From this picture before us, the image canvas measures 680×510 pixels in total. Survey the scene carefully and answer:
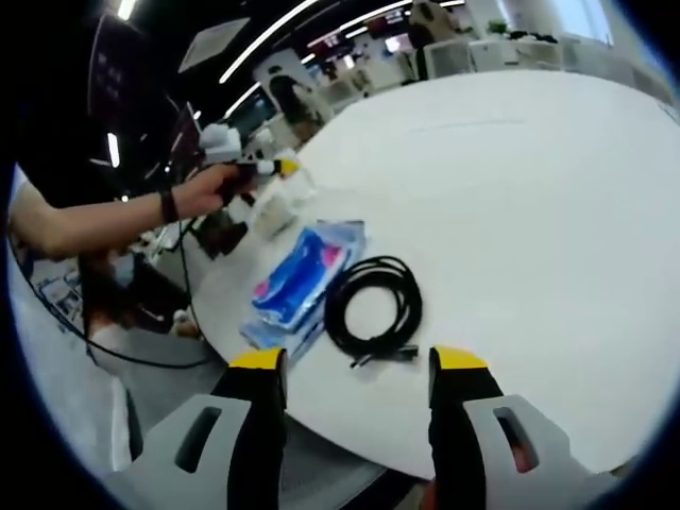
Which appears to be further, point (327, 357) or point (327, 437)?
point (327, 357)

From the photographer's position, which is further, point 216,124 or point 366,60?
point 366,60

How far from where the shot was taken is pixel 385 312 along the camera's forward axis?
0.719 feet

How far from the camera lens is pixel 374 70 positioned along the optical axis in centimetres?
369.0

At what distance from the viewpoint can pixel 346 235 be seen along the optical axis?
29.4cm

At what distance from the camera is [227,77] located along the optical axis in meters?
3.222

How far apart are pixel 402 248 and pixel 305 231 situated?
0.415 feet

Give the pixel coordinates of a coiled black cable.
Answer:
(374, 309)

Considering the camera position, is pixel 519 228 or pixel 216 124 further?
pixel 216 124

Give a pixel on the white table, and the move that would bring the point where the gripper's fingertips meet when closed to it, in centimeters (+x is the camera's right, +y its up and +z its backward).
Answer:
(531,192), offset (21.8, 12.7, -8.1)

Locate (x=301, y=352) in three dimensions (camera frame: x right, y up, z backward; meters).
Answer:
(-0.054, -0.115, -0.231)

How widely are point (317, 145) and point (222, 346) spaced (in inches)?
26.66

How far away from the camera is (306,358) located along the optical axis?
226mm

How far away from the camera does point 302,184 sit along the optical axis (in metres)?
0.447

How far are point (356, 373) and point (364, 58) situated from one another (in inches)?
206.80

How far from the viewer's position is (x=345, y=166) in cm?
48.8

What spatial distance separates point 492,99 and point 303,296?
2.089 feet

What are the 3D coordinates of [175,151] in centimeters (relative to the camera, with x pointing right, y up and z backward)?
(-61.1, 34.6, -56.0)

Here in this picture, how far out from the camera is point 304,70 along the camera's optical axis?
3.326m
